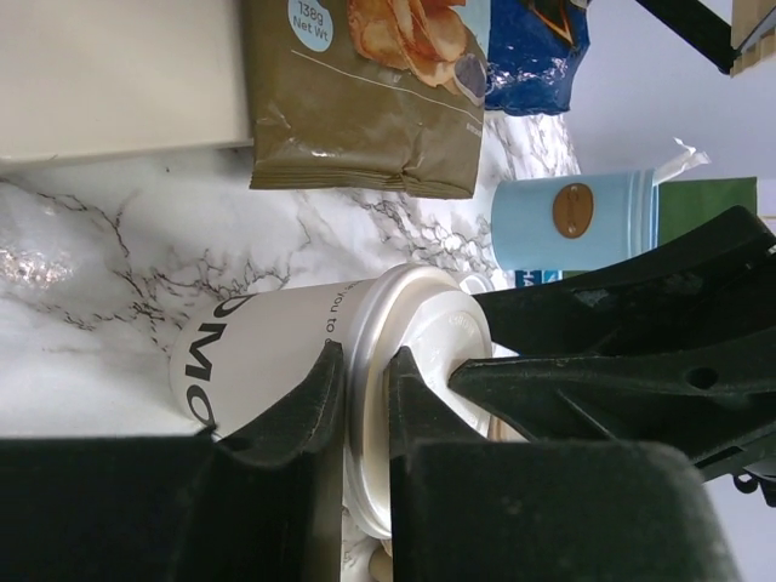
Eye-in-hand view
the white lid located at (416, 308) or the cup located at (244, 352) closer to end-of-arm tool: The white lid.
